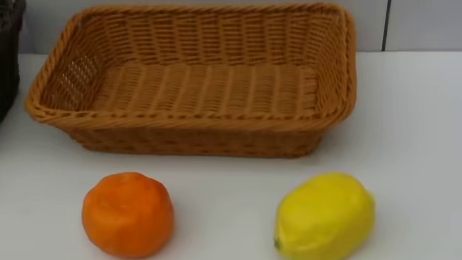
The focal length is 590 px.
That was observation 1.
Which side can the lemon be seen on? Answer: right
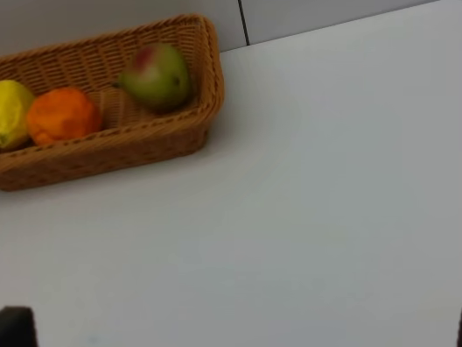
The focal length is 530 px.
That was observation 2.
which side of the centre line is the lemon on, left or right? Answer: left
